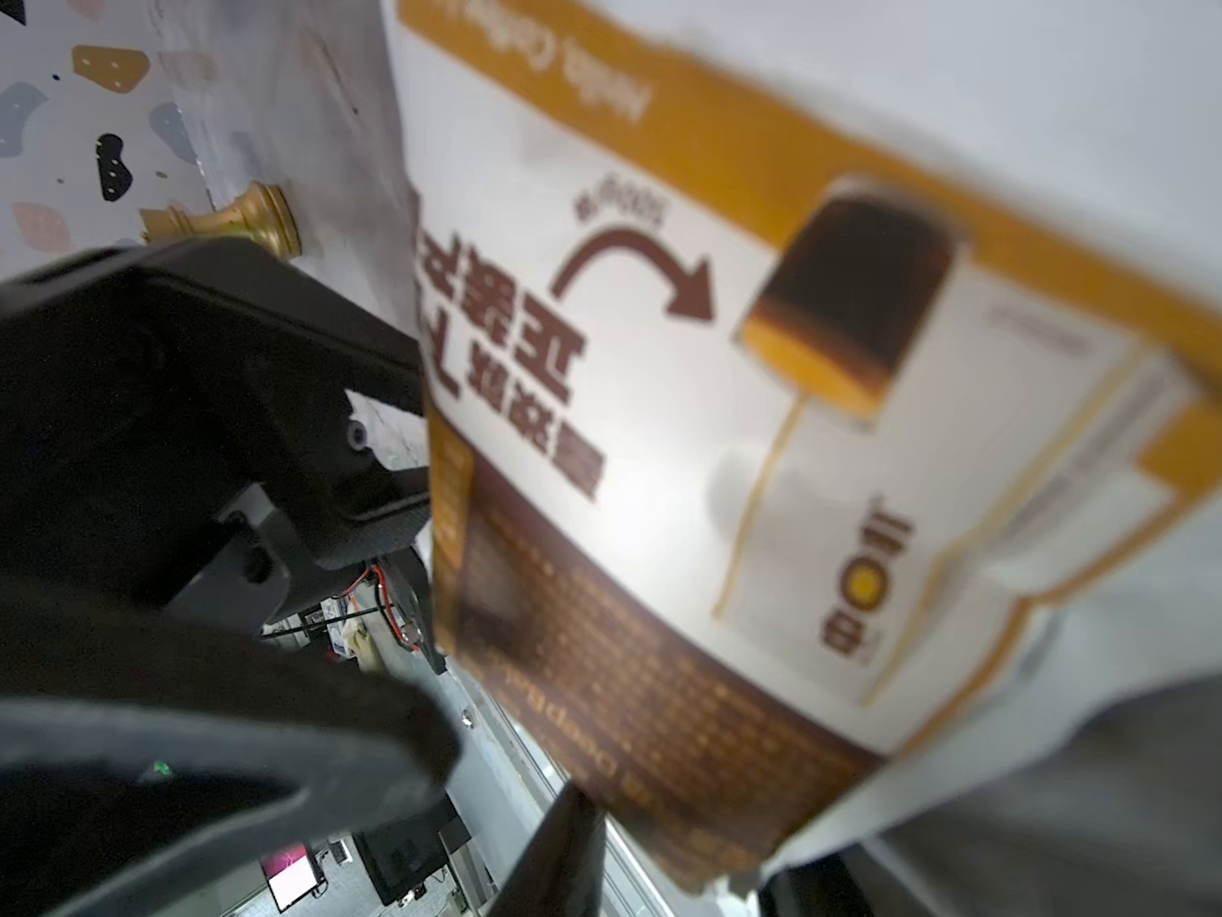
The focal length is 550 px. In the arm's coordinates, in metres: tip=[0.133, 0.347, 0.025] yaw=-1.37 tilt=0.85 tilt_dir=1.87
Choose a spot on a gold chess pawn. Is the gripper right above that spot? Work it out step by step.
Gold chess pawn: at (259, 216)
Spot straight below the gripper: (734, 757)
Offset right in the picture ≈ -0.249 m
Offset up in the picture ≈ 0.067 m
Picture right, in the arm's axes = (cos(yaw), sin(yaw)) = (cos(-1.37), sin(-1.37)) = (0.199, -0.980)
Picture up, in the arm's axes = (-sin(yaw), cos(yaw)) = (0.980, 0.199)
Move = offset right × picture right + offset up × picture up = -0.249 × (0.199, -0.980) + 0.067 × (0.980, 0.199) = (0.016, 0.257) m
Target = tip + move = (0.133, 0.347) + (0.016, 0.257) = (0.149, 0.604) m
Length of the move = √(0.016² + 0.257²) = 0.257 m
Lined up (within 0.02 m)? 0.257 ≥ 0.02, so no
